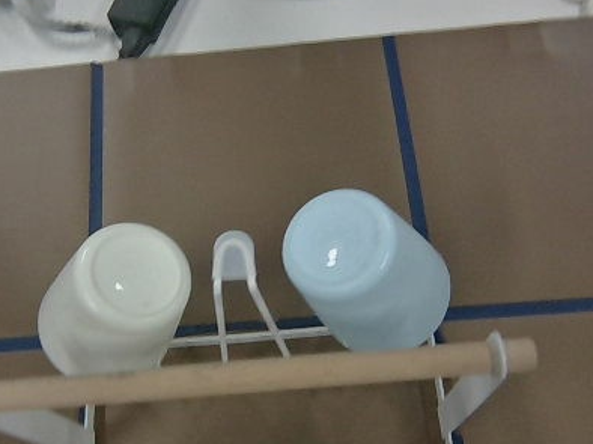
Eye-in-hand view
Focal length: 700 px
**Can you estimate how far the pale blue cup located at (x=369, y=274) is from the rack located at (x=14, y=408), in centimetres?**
17.3 centimetres

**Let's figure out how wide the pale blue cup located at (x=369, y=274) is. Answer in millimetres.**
66 millimetres

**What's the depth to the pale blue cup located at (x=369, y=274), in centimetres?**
34.2 centimetres

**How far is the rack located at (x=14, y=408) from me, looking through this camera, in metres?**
0.298 metres

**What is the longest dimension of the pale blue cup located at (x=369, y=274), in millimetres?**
97 millimetres

